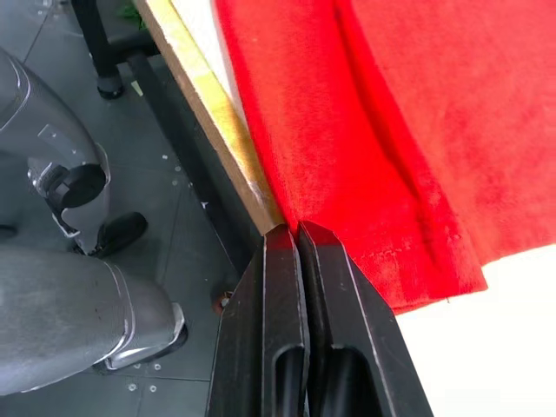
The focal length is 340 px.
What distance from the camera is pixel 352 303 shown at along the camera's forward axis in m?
0.065

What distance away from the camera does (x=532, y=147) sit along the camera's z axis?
128mm

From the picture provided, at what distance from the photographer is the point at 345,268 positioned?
7.3 centimetres

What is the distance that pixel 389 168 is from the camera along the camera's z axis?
0.383ft

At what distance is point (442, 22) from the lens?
0.146 metres

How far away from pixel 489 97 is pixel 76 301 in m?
0.281

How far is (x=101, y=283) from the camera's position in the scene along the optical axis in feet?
0.919

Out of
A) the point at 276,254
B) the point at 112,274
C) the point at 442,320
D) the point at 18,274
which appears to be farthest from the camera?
the point at 112,274

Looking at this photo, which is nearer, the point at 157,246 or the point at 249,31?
the point at 249,31

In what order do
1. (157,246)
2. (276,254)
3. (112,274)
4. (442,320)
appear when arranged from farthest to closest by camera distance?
(157,246) > (112,274) > (442,320) > (276,254)

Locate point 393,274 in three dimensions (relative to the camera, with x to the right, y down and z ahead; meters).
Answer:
(0.035, 0.021, 0.103)

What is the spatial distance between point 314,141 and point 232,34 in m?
0.053

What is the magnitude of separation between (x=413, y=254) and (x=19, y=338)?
229mm

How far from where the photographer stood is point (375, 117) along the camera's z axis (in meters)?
0.123

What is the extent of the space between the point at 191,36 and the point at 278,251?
0.098 metres

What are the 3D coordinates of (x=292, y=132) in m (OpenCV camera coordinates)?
(0.005, -0.025, 0.117)

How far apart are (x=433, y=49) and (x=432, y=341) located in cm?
11.5

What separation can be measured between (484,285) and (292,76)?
0.095 m

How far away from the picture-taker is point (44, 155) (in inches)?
16.41

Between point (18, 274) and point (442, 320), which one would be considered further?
point (18, 274)

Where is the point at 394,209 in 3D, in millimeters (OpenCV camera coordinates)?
(38, 1, 110)

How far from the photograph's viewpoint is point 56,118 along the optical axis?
38.7cm

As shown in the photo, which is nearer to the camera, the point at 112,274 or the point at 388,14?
the point at 388,14
